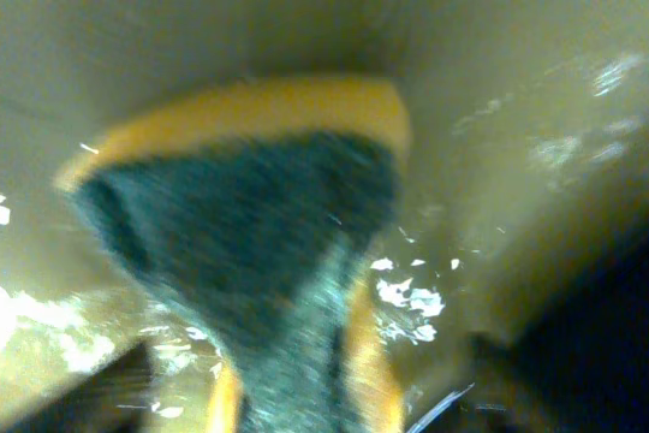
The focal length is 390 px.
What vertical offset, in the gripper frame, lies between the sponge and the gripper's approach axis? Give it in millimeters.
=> 47 up
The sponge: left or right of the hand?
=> left
